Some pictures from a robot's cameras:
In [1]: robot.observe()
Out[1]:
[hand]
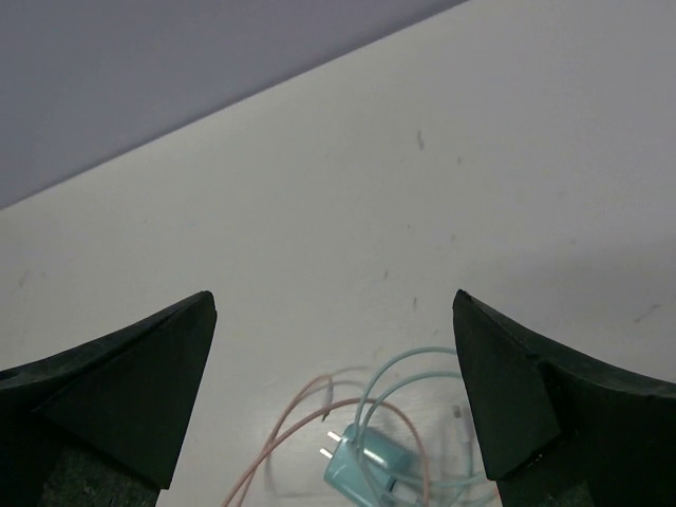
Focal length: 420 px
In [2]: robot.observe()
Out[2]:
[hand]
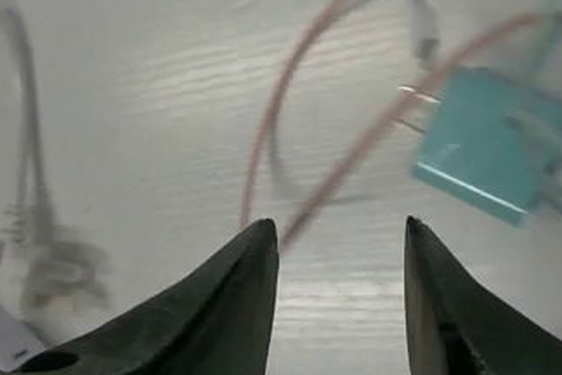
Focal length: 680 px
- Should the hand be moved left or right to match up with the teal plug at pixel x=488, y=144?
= right
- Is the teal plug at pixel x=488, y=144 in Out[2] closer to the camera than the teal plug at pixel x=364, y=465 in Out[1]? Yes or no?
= yes
